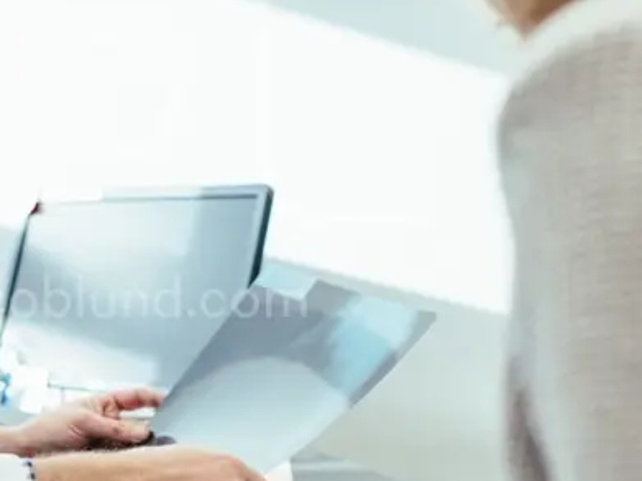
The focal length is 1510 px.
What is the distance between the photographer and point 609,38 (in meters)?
0.60

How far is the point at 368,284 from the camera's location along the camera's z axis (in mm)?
2427

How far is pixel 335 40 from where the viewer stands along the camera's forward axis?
2.40 m

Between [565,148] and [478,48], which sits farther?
[478,48]

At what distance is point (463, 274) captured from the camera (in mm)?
2456

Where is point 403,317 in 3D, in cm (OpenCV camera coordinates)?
(7, 7, 142)

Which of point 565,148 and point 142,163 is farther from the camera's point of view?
point 142,163

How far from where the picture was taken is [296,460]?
2356 millimetres

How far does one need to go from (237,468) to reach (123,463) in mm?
89

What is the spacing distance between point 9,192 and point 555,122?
6.04 ft

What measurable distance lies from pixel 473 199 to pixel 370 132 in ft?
0.64

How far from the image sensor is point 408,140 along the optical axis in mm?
2417

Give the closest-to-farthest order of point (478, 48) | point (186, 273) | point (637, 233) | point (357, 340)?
point (637, 233)
point (357, 340)
point (186, 273)
point (478, 48)

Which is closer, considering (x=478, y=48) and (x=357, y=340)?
(x=357, y=340)

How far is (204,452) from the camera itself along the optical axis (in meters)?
1.19

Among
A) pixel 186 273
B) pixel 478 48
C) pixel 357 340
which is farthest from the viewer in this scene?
pixel 478 48

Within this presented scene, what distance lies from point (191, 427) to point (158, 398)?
0.52ft

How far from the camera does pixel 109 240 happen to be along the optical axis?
2.18 m

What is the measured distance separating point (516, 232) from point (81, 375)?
65.6 inches

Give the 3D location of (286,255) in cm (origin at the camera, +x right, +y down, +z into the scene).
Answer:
(-5, 2, 240)

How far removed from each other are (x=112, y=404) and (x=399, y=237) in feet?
2.89

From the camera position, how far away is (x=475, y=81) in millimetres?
2447

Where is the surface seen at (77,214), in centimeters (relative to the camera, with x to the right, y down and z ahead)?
(-36, -4, 221)
